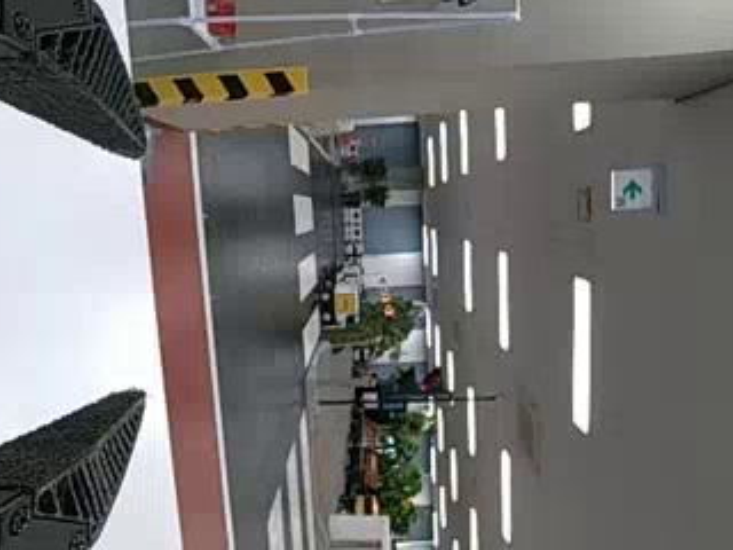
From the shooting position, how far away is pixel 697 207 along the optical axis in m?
2.634

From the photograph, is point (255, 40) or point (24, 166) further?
point (255, 40)

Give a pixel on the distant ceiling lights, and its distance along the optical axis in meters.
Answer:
(582, 354), 4.110 meters

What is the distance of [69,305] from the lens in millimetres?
372

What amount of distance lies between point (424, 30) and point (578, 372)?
3239mm

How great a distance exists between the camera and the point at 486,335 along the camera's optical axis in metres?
7.793

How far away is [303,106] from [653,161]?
2120mm

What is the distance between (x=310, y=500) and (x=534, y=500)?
2.765 m

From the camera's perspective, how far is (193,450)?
2.730 meters

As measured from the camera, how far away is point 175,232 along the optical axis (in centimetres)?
263.8

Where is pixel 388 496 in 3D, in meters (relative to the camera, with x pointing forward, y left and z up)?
(10.263, -0.430, -4.565)

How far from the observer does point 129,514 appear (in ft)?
1.452

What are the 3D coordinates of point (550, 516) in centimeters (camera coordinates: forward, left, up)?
(516.4, -187.7, -247.7)

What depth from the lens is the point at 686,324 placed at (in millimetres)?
2789

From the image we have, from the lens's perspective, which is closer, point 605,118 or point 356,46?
point 356,46

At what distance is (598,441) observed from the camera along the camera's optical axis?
3.984 m

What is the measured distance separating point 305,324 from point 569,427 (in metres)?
3.764

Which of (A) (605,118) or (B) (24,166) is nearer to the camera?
(B) (24,166)
